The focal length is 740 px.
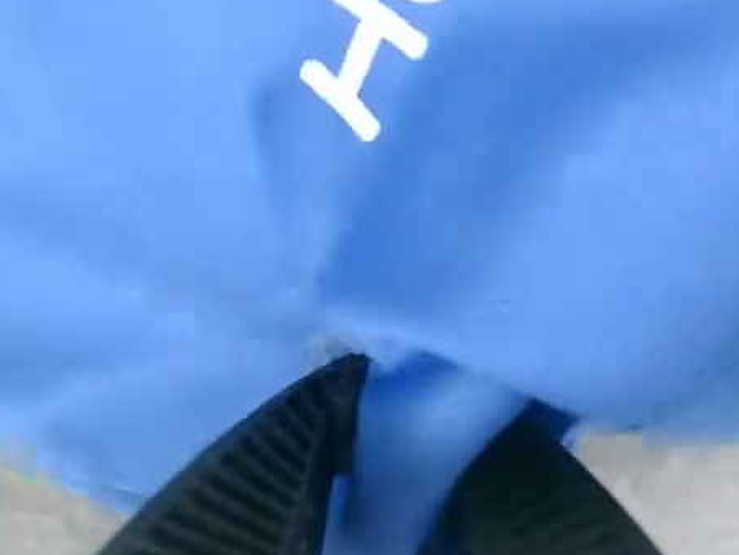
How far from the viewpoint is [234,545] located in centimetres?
9.0

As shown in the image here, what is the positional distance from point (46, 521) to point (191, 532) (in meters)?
0.145

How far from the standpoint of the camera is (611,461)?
194mm

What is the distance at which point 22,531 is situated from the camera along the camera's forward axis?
0.217 meters

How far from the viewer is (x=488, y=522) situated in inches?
3.73

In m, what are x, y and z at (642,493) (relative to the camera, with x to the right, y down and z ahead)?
(0.075, 0.059, 0.198)

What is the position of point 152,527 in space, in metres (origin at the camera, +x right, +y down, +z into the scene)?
(-0.025, 0.029, 0.092)

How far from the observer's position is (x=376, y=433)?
4.77 inches

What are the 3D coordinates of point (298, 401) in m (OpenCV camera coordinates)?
(-0.011, 0.019, 0.118)

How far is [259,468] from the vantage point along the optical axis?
4.05 inches

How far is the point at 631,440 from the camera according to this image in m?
0.191

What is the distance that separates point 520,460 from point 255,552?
3.9 centimetres

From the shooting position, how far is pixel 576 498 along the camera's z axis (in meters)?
0.096

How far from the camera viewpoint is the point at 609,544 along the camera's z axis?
0.288 feet
